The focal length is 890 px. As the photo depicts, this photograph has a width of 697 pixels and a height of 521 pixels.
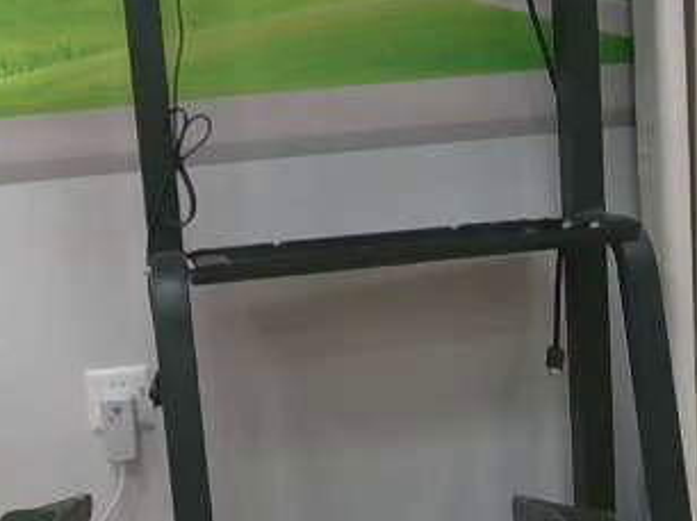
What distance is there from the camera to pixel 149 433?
1.18m

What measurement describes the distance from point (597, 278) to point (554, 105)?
255 millimetres

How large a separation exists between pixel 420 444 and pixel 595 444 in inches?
9.22

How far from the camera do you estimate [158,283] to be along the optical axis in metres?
0.93

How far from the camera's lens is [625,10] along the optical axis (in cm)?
124.7

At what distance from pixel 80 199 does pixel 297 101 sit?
1.025ft

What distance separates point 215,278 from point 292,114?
0.37 m

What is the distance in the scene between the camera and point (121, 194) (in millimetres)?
1161

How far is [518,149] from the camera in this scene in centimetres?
124.9

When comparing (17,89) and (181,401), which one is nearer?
(181,401)

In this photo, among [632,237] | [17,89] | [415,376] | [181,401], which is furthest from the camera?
[415,376]

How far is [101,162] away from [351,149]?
1.087 ft

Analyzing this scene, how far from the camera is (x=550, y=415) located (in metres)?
1.29

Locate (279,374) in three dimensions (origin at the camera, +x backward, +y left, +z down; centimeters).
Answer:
(-121.7, 9.7, 15.7)

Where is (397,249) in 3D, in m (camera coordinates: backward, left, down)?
(-0.917, -0.047, -0.010)

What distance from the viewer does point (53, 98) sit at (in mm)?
1135

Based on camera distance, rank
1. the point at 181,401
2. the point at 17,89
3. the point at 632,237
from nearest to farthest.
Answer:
the point at 181,401
the point at 632,237
the point at 17,89

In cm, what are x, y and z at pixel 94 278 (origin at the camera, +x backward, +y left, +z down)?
(-116.4, 33.9, 2.4)

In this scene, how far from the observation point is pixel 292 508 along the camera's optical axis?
1.24 meters

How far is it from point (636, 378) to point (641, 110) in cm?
37.3

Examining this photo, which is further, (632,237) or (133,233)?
(133,233)

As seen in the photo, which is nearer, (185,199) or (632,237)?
(632,237)

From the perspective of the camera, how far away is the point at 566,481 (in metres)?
1.30
